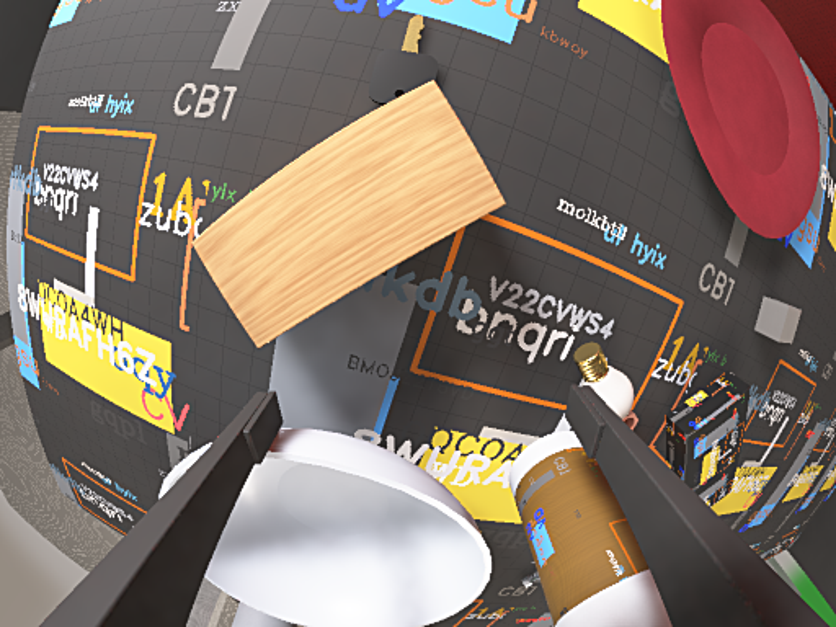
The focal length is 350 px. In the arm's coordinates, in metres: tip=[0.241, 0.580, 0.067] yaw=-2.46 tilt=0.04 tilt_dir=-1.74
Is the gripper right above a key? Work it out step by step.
Key: at (402, 67)
Spot straight below the gripper: (420, 359)
Offset right in the image ≈ -0.005 m
Offset up in the image ≈ 0.129 m
Image right, in the arm's axes = (cos(yaw), sin(yaw)) = (cos(-2.46), sin(-2.46)) = (-0.777, -0.630)
Image up, in the arm's axes = (-sin(yaw), cos(yaw)) = (0.630, -0.777)
Move = offset right × image right + offset up × image up = -0.005 × (-0.777, -0.630) + 0.129 × (0.630, -0.777) = (0.085, -0.097) m
Target = tip + move = (0.241, 0.580) + (0.085, -0.097) = (0.326, 0.483) m
Length of the move = √(0.085² + (-0.097)²) = 0.129 m
Lined up (within 0.02 m)? 0.129 ≥ 0.02, so no
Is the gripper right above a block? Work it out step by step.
Block: at (348, 213)
Spot straight below the gripper: (420, 359)
Offset right in the image ≈ -0.023 m
Offset up in the image ≈ 0.067 m
Image right, in the arm's axes = (cos(yaw), sin(yaw)) = (cos(-2.46), sin(-2.46)) = (-0.777, -0.630)
Image up, in the arm's axes = (-sin(yaw), cos(yaw)) = (0.630, -0.777)
Move = offset right × image right + offset up × image up = -0.023 × (-0.777, -0.630) + 0.067 × (0.630, -0.777) = (0.060, -0.038) m
Target = tip + move = (0.241, 0.580) + (0.060, -0.038) = (0.301, 0.542) m
Length of the move = √(0.060² + (-0.038)²) = 0.071 m
Lined up (within 0.02 m)? 0.071 ≥ 0.02, so no
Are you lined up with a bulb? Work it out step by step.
Bulb: at (604, 379)
Spot straight below the gripper: (420, 359)
Offset right in the image ≈ 0.084 m
Offset up in the image ≈ -0.005 m
Image right, in the arm's axes = (cos(yaw), sin(yaw)) = (cos(-2.46), sin(-2.46)) = (-0.777, -0.630)
Image up, in the arm's axes = (-sin(yaw), cos(yaw)) = (0.630, -0.777)
Move = offset right × image right + offset up × image up = 0.084 × (-0.777, -0.630) + (-0.005) × (0.630, -0.777) = (-0.068, -0.049) m
Target = tip + move = (0.241, 0.580) + (-0.068, -0.049) = (0.173, 0.531) m
Length of the move = √((-0.068)² + (-0.049)²) = 0.084 m
Lined up (within 0.02 m)? 0.084 ≥ 0.02, so no
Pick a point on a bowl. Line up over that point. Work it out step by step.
Bowl: at (345, 538)
Spot straight below the gripper: (420, 359)
Offset right in the image ≈ -0.053 m
Offset up in the image ≈ -0.130 m
Image right, in the arm's axes = (cos(yaw), sin(yaw)) = (cos(-2.46), sin(-2.46)) = (-0.777, -0.630)
Image up, in the arm's axes = (-sin(yaw), cos(yaw)) = (0.630, -0.777)
Move = offset right × image right + offset up × image up = -0.053 × (-0.777, -0.630) + (-0.130) × (0.630, -0.777) = (-0.041, 0.134) m
Target = tip + move = (0.241, 0.580) + (-0.041, 0.134) = (0.200, 0.714) m
Length of the move = √((-0.041)² + 0.134²) = 0.140 m
Lined up to begin with (within 0.02 m)? 0.140 ≥ 0.02, so no
